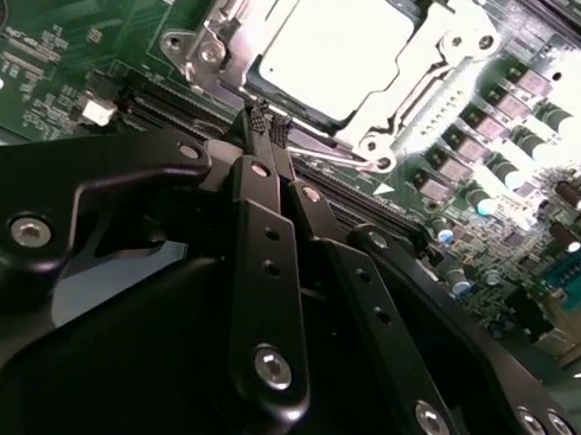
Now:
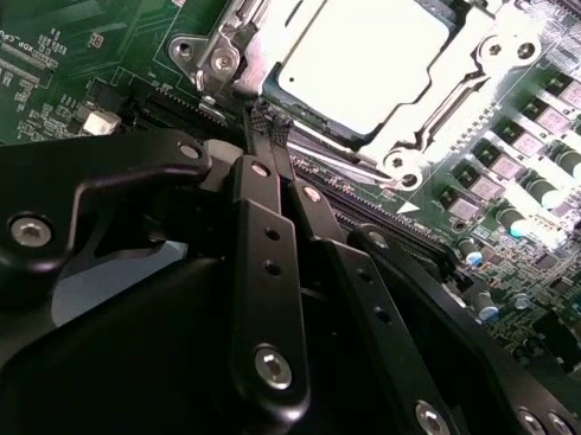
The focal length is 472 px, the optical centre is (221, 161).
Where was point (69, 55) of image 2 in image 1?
[70, 49]
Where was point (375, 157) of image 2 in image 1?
[350, 141]
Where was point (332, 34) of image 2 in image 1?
[308, 29]
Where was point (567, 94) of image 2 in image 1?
[524, 82]
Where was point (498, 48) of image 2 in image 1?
[459, 40]
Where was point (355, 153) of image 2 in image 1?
[332, 138]
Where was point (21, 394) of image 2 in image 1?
on the gripper
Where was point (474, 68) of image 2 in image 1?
[439, 58]
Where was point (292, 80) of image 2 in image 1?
[272, 70]
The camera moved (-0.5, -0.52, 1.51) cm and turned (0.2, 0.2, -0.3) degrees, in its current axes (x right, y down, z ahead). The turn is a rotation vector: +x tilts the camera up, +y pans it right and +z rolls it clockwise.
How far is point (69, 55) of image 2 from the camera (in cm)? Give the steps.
Same point in image 1: (70, 49)
Lens distortion: small
Without the rotation = (70, 49) rotated by (-0.2, -0.2, 0.3) degrees = (69, 50)
Parallax in y = 50 - 55 = -5 px, too small to triangulate
Estimated depth ~ 15.2 cm
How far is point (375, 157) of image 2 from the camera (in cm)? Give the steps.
Same point in image 1: (350, 141)
Lens distortion: small
Without the rotation = (350, 141) rotated by (-0.2, -0.2, 0.3) degrees = (348, 143)
Parallax in x = 348 - 375 = -27 px
Pixels from centre = 348 - 221 = 127 px
Depth = (focal length * move right - pixels from centre * move ahead) / parallax = (472 * (-0.5) - 127 * 1.51) / (-27) = (-236 - 191.77) / (-27) = -427.77 / (-27) = 15.8 cm
